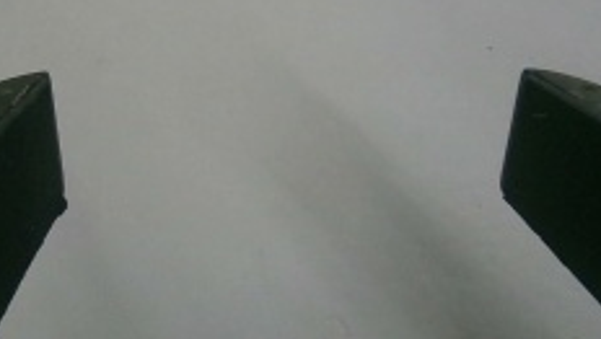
the spot at (351,327) distance to camera: 14.3 cm
the spot at (384,241) or the spot at (239,29) in front: the spot at (384,241)
the spot at (224,221) range from camera: 16.1 cm
